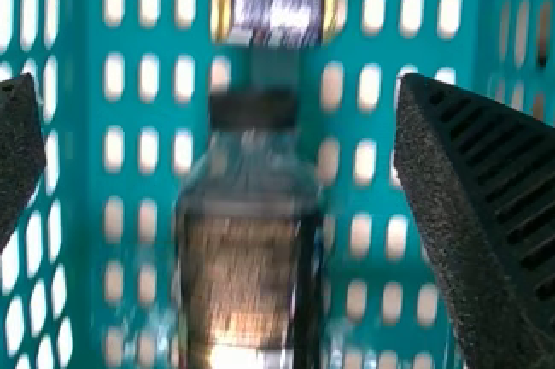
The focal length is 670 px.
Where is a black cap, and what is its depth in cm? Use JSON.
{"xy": [234, 108], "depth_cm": 28.0}
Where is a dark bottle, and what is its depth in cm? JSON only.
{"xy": [250, 248], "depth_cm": 26.8}
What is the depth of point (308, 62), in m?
0.327
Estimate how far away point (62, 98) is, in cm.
31.6
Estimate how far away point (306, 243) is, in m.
0.272
